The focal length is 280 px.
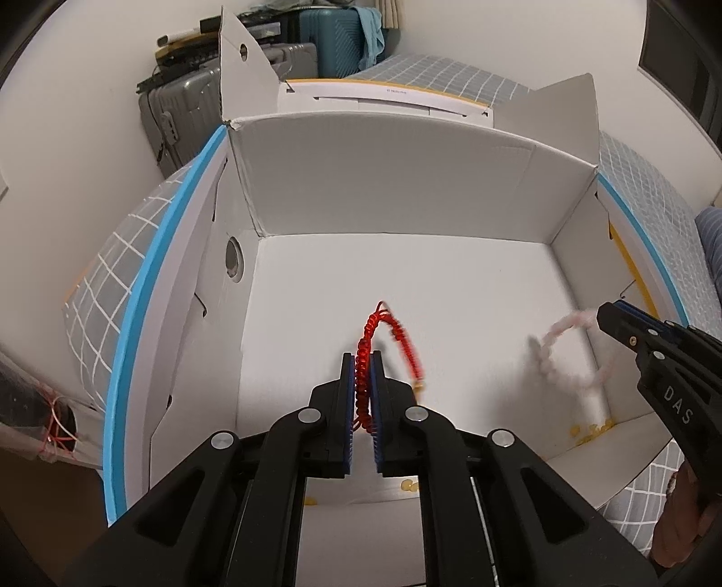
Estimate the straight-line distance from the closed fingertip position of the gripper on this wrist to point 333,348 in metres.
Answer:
0.07

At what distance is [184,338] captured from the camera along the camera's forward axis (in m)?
0.11

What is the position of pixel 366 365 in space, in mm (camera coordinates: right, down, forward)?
(3, 29, 115)

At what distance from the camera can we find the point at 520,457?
0.171ft

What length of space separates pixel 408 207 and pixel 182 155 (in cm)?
54.8

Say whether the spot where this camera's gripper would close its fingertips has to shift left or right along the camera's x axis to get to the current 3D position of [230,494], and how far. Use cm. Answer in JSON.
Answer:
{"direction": "left", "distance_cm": 3.1}

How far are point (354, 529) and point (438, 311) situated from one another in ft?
0.57

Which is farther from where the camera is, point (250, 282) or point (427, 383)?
point (250, 282)

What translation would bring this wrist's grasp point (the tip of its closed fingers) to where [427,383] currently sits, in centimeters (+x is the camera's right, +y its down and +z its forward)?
(4.9, 2.7, 5.6)

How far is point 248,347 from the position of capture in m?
0.19

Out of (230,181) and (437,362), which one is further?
(437,362)

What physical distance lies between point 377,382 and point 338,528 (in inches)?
5.03

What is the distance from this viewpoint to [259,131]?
0.508 feet

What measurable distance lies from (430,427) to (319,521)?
0.14 meters

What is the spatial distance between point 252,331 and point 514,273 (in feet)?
0.80

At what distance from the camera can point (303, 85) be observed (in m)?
0.31

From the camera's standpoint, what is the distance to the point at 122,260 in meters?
0.22

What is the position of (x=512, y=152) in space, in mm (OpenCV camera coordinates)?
(123, -116, 176)

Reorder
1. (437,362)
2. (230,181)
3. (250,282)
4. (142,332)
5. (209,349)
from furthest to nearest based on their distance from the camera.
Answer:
(250,282) > (437,362) > (230,181) > (209,349) > (142,332)

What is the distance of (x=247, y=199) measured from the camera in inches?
7.95

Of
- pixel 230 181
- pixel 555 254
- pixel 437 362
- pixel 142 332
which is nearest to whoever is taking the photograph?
pixel 142 332

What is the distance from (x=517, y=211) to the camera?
23.1 cm

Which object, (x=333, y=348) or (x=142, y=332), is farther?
(x=333, y=348)

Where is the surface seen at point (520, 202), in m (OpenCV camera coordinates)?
(0.154, -0.090, 0.220)

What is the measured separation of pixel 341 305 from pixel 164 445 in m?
0.16

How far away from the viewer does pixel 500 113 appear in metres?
0.33

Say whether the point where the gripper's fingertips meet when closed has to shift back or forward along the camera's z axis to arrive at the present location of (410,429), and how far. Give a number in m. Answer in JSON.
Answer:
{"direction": "back", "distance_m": 0.061}
